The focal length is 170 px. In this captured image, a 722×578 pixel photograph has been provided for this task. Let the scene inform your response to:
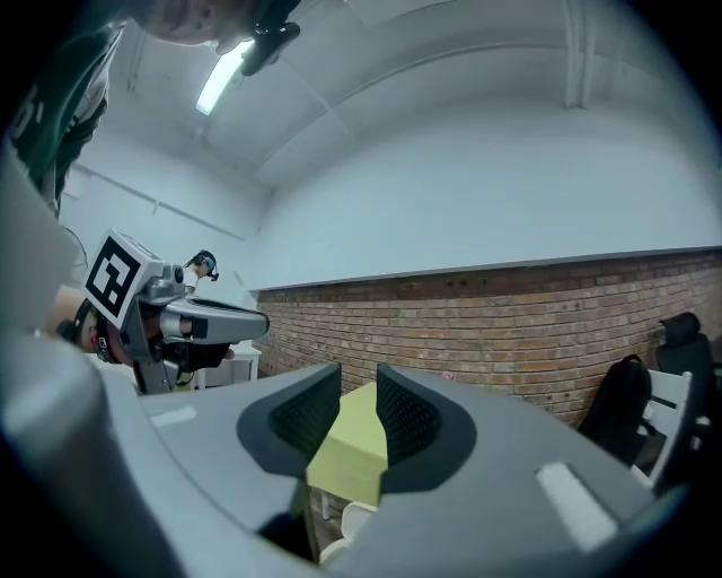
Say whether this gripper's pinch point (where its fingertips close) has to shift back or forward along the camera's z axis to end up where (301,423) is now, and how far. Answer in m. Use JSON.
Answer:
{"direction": "back", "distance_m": 0.039}

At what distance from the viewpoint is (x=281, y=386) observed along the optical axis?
7.1cm

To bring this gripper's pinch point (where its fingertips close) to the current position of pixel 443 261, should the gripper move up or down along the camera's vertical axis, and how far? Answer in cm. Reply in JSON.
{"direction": "up", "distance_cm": 16.6}

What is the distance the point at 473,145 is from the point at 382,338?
147.4 cm

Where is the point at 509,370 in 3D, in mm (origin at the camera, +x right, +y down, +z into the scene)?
(744, 443, 639)

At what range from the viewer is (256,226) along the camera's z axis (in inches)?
90.79

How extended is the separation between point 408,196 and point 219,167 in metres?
2.691

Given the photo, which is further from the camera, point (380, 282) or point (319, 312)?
point (319, 312)

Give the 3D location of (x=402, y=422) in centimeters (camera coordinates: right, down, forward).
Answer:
(2.2, 7.6, 7.6)

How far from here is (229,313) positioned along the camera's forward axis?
13.8 centimetres

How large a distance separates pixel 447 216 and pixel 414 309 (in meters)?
0.585

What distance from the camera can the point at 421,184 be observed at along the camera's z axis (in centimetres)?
101.8

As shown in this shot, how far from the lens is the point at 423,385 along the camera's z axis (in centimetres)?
7.6

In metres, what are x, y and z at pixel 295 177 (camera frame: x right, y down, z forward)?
(-0.949, -1.505, 2.135)

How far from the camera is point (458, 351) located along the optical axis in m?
0.808

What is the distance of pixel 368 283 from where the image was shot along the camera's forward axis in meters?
1.228

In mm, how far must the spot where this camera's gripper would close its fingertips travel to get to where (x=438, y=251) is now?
907

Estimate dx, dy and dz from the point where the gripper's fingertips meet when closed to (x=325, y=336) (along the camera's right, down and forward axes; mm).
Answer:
(-281, 386, 1219)

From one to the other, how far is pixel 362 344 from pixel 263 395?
3.723ft

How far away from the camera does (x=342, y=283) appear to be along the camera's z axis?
136.2 cm

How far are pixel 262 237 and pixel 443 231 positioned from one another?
2311 millimetres

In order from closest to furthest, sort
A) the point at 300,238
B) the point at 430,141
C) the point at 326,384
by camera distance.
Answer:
the point at 326,384
the point at 430,141
the point at 300,238

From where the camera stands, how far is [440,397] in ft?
0.208

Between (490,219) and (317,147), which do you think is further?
(317,147)

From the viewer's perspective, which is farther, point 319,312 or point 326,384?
point 319,312

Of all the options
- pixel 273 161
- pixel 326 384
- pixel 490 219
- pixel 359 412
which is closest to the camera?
pixel 326 384

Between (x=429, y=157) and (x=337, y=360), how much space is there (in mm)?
1648
